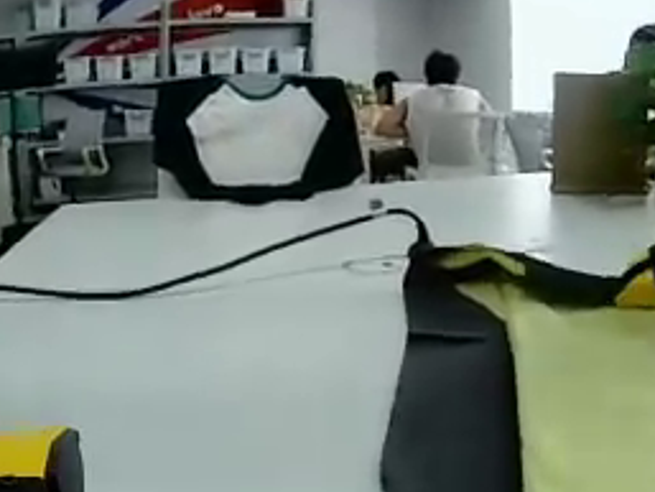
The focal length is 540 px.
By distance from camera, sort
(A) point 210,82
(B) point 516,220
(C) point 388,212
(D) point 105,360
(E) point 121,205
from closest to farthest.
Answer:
(D) point 105,360 < (B) point 516,220 < (C) point 388,212 < (E) point 121,205 < (A) point 210,82

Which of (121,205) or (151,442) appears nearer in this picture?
(151,442)

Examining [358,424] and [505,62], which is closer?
[358,424]

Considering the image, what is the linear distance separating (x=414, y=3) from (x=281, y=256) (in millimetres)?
5250

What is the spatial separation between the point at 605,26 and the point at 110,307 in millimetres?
3587

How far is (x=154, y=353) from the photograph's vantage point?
1.289ft

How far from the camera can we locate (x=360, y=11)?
5024 mm

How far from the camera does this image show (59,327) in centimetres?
43.2

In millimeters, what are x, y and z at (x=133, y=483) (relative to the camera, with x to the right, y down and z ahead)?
(-100, 121, 242)

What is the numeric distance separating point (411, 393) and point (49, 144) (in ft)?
16.027

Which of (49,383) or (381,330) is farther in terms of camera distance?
(381,330)

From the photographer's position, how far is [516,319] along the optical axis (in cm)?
40.1

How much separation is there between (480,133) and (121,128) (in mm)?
3421

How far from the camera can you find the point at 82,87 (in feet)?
15.086

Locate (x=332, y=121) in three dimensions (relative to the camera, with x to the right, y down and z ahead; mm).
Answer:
(10, -290, 1227)

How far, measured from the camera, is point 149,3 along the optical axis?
4791 millimetres

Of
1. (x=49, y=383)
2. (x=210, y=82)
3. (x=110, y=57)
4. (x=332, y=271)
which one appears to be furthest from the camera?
(x=110, y=57)

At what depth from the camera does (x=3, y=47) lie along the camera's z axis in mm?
3067

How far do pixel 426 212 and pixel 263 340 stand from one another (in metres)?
0.525

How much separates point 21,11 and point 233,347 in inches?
220.72

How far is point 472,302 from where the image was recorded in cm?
46.2

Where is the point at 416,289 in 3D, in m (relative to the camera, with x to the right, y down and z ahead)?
(0.083, 0.041, 0.499)

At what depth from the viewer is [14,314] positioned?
455 millimetres
